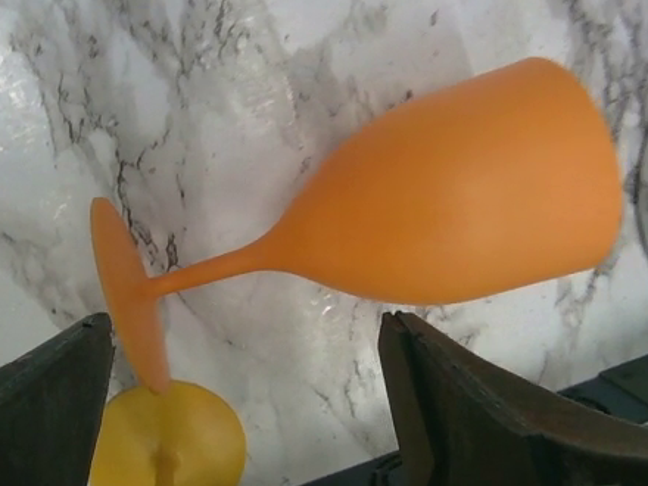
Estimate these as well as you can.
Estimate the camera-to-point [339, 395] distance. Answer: Approx. 11 in.
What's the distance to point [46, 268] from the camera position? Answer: Approx. 9 in.
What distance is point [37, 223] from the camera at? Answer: Approx. 9 in.
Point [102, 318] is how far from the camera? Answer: Approx. 5 in.
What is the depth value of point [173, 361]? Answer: Approx. 10 in.
